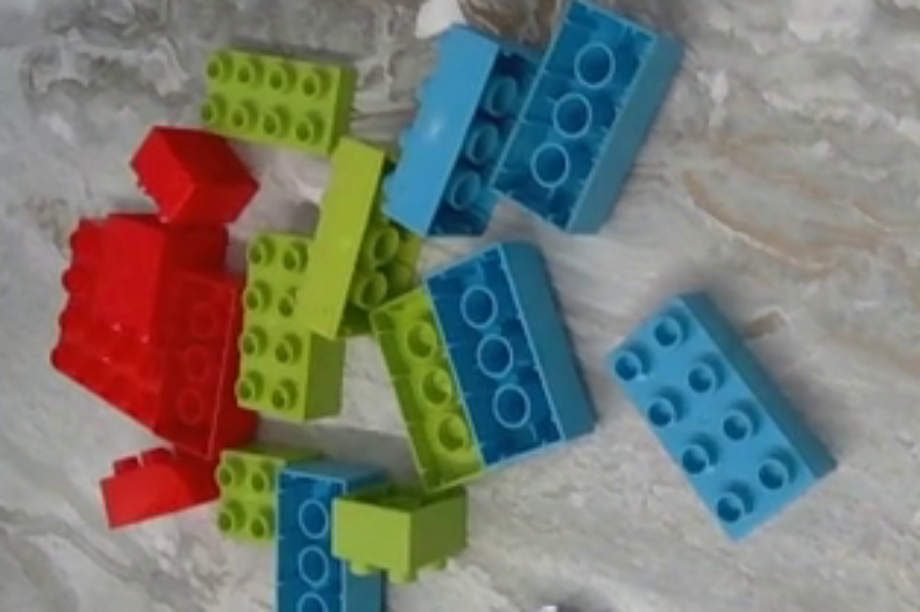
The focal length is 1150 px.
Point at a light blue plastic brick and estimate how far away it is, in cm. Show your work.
Location: (692, 376)
Opposite edges: (647, 319), (786, 504)
Apparent size = √((786 - 647)² + (504 - 319)²) = 231 px
Physical size ≈ 6.3 cm
Distance from the camera = focal length · physical size / apparent size = 1150 · 6.3 / 231 = 31.4 cm
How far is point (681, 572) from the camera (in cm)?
34.4
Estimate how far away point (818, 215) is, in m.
0.321
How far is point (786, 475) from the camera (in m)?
0.303
